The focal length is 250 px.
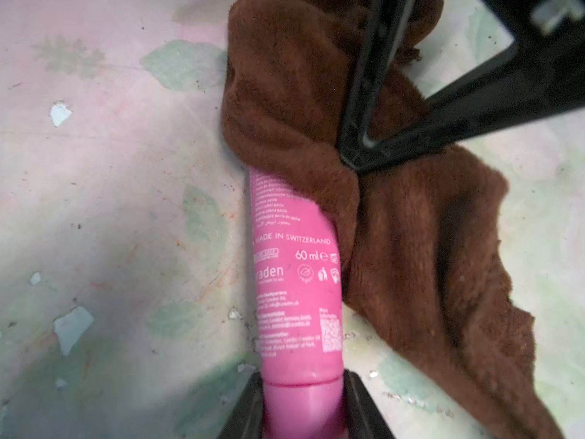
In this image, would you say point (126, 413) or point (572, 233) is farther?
point (572, 233)

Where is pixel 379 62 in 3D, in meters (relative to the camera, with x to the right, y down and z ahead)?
(0.028, -0.047, 0.079)

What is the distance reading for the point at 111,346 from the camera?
98 mm

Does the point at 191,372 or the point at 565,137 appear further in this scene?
the point at 565,137

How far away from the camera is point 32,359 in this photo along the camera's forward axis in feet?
0.313

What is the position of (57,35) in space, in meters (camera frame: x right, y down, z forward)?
(-0.118, -0.087, 0.135)

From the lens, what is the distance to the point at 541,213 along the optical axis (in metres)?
0.118

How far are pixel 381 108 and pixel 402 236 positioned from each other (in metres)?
0.047

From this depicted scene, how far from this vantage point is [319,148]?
9.6cm

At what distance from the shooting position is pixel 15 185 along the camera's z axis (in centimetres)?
11.4

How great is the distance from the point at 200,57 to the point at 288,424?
0.515 ft

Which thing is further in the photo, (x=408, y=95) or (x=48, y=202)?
(x=48, y=202)

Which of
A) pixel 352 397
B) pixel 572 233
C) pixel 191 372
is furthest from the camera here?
pixel 572 233

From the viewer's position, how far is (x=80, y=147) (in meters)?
0.119

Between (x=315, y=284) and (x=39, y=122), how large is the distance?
145 mm

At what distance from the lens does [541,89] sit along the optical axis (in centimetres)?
5.9

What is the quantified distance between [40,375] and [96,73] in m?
0.126

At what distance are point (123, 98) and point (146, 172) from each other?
40mm

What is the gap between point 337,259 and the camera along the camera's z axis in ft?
0.295

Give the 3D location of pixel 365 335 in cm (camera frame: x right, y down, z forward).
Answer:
(3.1, 4.6, 10.0)

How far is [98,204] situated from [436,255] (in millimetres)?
143

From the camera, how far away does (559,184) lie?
0.404 ft

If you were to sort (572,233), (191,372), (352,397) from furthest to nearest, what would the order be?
(572,233) → (191,372) → (352,397)
